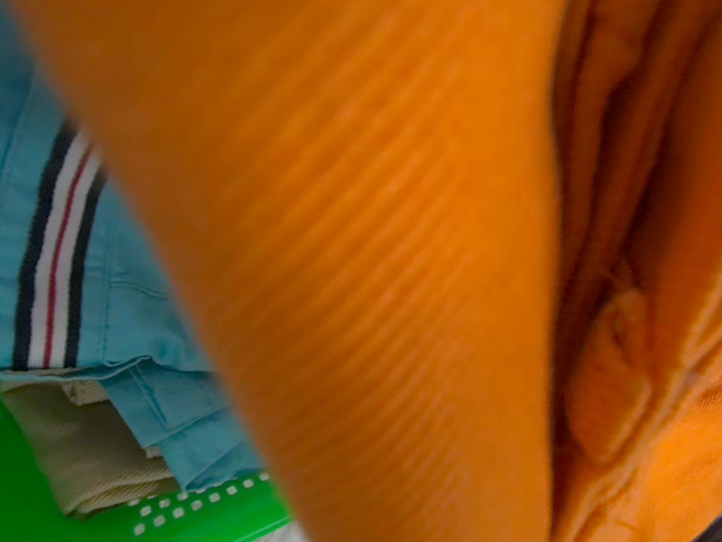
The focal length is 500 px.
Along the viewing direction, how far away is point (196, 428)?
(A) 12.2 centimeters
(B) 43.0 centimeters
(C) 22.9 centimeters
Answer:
(C) 22.9 centimeters
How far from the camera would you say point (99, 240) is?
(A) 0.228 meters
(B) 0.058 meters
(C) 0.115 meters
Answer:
(A) 0.228 meters
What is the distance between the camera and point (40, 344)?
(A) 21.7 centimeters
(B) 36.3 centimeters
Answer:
(A) 21.7 centimeters
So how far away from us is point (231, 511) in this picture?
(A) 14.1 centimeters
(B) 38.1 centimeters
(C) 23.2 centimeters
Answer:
(C) 23.2 centimeters
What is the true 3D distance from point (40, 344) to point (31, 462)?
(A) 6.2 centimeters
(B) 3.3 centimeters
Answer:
(A) 6.2 centimeters
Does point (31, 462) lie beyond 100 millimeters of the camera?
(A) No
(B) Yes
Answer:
(B) Yes
